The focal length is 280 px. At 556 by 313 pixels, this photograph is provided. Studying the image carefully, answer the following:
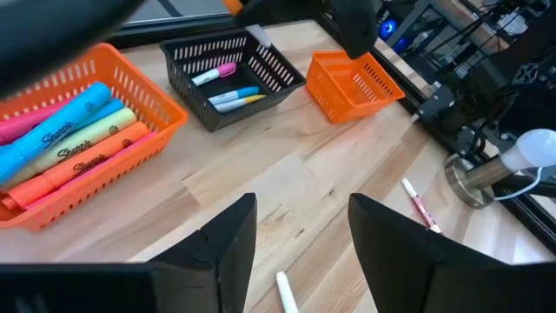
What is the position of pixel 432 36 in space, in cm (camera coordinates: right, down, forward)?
(135.7, -108.8, 248.5)

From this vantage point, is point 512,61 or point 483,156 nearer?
point 512,61

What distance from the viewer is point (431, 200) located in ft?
1.461

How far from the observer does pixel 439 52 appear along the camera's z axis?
272.1 centimetres

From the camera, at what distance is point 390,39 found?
171.7 cm

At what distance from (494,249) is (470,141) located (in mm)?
209

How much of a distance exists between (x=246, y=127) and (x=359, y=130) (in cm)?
20.2

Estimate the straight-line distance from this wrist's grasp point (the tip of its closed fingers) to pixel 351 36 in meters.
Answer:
0.158

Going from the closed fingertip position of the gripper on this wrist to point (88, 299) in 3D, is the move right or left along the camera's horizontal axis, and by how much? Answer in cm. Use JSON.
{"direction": "left", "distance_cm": 3.5}

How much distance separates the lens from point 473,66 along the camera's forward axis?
0.484 meters

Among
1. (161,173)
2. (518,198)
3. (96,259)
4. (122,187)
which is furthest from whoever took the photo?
(518,198)

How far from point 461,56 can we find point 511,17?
4.176 feet

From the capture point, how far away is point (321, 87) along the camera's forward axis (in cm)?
43.0

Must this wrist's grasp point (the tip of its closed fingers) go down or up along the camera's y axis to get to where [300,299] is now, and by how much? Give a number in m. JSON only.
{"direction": "down", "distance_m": 0.116}

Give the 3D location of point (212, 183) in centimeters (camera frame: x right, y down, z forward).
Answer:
(-7.1, 2.6, 29.8)

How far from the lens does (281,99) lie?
0.386 m

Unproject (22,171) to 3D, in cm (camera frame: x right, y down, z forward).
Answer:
(-19.4, 0.9, 21.0)

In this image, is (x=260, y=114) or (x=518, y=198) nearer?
(x=260, y=114)

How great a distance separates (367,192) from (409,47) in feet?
8.335

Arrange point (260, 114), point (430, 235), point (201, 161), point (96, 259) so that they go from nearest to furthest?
point (430, 235)
point (96, 259)
point (201, 161)
point (260, 114)

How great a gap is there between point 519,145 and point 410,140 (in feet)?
0.509

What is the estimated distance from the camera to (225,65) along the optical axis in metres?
0.387

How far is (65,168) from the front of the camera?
22.7 centimetres

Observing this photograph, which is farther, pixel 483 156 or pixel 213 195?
pixel 483 156

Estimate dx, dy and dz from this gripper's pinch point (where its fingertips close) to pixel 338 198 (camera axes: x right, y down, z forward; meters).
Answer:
(0.065, 0.032, 0.253)

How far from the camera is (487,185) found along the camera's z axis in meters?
0.482

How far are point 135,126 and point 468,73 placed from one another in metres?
0.539
